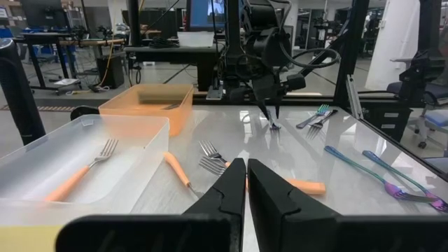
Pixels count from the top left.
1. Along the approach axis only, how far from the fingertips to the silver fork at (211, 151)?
About 33.9 cm, forward only.
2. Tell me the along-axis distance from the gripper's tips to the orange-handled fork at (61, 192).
Close to 17.4 cm.
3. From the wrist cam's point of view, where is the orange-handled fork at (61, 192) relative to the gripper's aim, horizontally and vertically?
The move is 24.8 cm left and 14.2 cm down.
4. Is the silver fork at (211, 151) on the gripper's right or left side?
The answer is left.
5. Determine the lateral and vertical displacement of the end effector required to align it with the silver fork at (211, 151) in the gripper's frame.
To center the silver fork at (211, 151) on the tool axis, the gripper moves 4.3 cm left and 15.6 cm down.
